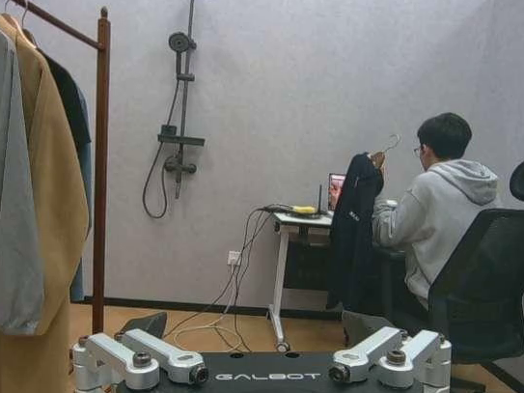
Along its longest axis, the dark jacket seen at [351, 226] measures 0.7 m.
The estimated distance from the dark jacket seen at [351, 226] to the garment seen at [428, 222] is 0.3 m.
